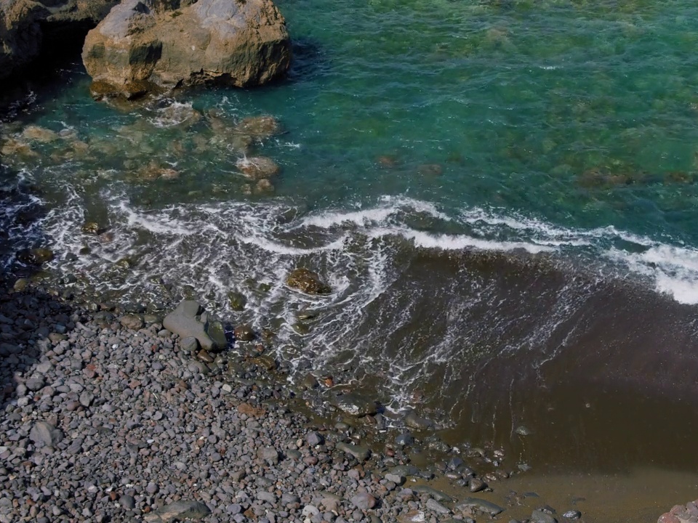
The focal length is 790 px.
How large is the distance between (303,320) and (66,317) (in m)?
5.27

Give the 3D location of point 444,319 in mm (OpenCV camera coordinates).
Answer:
(2191, 1324, 18079)

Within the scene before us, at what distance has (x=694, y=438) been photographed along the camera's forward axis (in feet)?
51.3

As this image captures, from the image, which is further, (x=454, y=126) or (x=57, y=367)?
(x=454, y=126)

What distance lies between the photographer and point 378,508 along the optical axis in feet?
45.2

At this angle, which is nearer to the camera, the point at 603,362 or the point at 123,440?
the point at 123,440

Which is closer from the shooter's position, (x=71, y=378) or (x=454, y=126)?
(x=71, y=378)

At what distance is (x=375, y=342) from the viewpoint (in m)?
17.5

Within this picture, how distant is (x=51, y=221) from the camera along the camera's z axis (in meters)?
20.8

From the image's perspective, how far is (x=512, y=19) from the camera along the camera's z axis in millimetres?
29968

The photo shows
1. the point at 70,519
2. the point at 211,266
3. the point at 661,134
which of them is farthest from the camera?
the point at 661,134

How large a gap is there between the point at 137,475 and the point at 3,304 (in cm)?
628

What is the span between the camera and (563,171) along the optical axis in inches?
888

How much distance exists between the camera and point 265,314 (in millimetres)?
18299

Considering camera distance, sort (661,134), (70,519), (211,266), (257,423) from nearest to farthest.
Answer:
(70,519)
(257,423)
(211,266)
(661,134)

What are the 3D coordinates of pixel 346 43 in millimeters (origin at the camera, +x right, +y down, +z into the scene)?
(-95, -8044, 29016)

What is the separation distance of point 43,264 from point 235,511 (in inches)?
362

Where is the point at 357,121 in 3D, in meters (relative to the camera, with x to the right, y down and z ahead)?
(0.26, -4.42, 24.91)

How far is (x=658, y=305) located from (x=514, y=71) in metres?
11.5

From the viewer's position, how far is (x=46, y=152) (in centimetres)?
2312

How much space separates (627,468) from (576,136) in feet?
38.8

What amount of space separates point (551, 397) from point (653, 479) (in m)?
2.50

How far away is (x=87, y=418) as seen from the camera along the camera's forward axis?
14.8m
